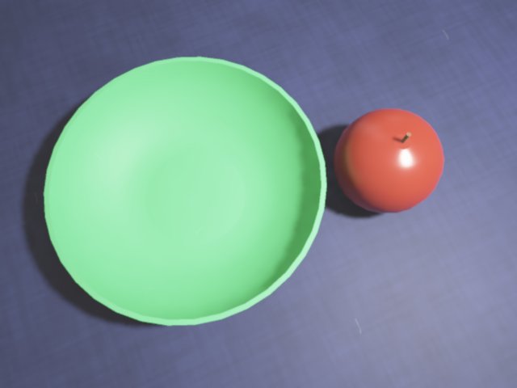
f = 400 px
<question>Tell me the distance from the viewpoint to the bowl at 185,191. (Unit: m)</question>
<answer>0.295 meters.</answer>
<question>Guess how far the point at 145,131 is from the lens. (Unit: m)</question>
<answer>0.300 meters.</answer>
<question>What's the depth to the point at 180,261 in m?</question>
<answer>0.279 meters.</answer>
